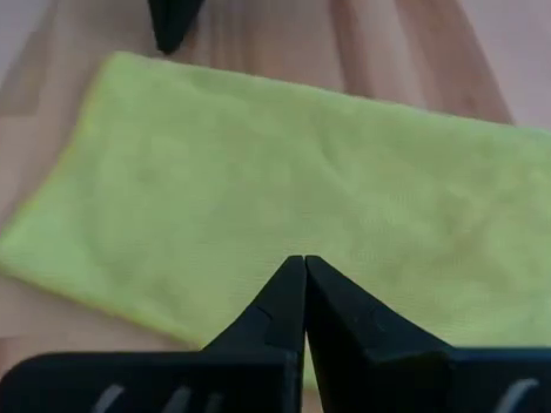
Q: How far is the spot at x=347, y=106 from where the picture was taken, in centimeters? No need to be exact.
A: That's 22 cm.
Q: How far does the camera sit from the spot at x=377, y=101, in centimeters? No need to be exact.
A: The camera is 22 cm from the spot at x=377, y=101.
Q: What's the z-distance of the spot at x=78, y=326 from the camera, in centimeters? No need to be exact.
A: Depth: 16 cm.
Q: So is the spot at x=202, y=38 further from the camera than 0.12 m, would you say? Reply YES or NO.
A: YES
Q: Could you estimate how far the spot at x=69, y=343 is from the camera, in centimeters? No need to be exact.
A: Close to 16 cm.
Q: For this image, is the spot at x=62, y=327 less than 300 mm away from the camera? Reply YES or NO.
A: YES
